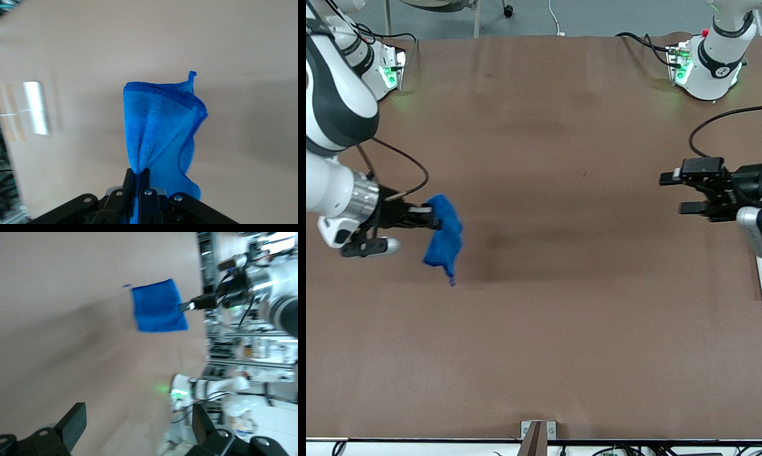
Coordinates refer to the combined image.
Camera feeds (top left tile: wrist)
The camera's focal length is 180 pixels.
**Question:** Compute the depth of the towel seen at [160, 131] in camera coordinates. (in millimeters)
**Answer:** Around 153 mm.

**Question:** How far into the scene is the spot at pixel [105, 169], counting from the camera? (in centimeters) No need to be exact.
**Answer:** Around 62 cm.

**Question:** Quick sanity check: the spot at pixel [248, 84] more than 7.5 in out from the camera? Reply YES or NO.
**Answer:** YES.

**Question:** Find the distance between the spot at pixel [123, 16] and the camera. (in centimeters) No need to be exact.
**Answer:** Around 46 cm.

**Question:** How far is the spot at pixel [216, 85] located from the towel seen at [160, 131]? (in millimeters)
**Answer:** Around 251 mm.

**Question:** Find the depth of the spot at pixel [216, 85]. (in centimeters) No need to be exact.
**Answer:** Around 36 cm.

